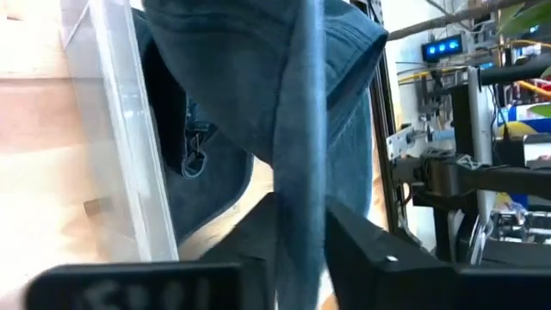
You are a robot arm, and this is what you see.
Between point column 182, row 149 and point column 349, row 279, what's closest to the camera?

point column 349, row 279

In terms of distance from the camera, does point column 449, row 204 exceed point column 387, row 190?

yes

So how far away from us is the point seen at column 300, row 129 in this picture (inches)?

3.6 in

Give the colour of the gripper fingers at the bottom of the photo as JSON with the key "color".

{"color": "black"}

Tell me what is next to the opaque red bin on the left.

Dark blue fabric, but the bin is clear.

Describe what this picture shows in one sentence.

A black gripper is over dark blue fabric beside a clear plastic bin on a light wooden surface, with robotic equipment and cables on the right.

